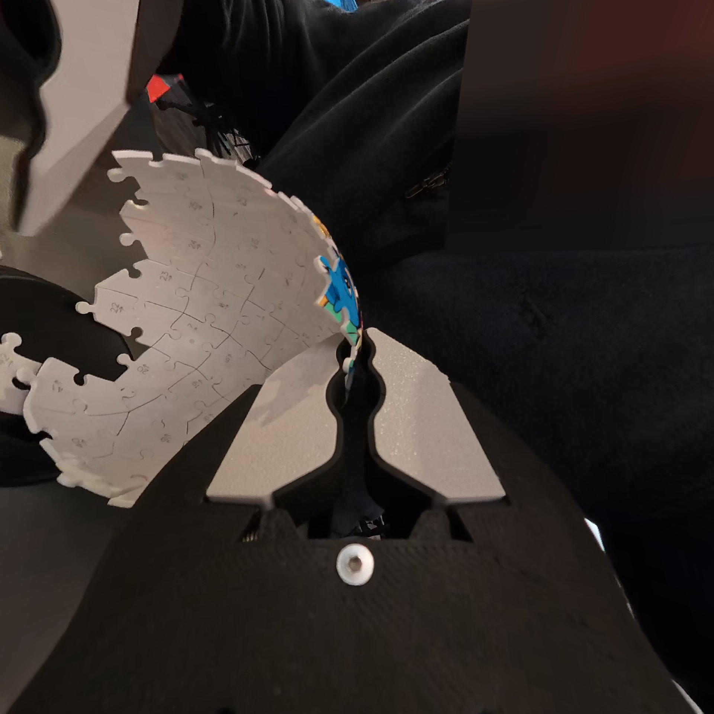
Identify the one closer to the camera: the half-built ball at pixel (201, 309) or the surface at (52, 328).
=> The surface at (52, 328)
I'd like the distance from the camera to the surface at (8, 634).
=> 3.7 in
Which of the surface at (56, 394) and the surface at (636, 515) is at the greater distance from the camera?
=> The surface at (636, 515)
